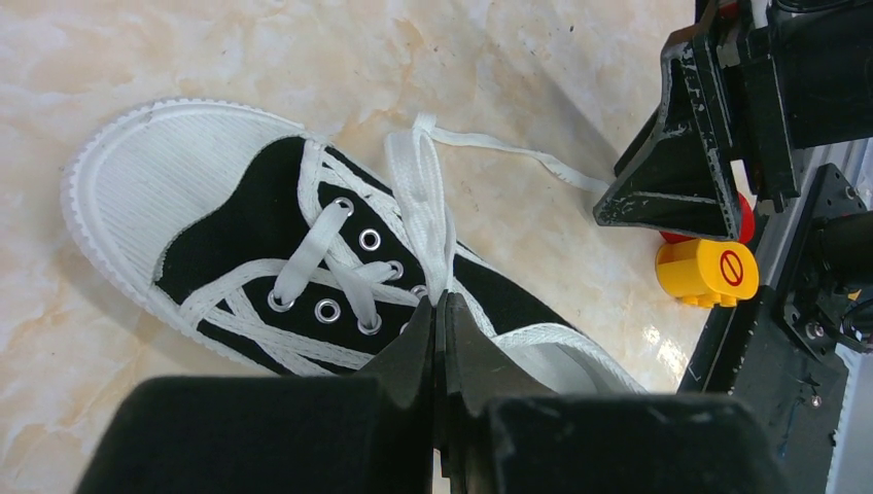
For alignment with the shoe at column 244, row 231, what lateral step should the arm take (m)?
left: 0.069 meters
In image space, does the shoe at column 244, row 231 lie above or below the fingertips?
above
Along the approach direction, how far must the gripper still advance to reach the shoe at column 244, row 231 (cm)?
around 2.2 centimeters
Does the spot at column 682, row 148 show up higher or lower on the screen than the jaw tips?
higher
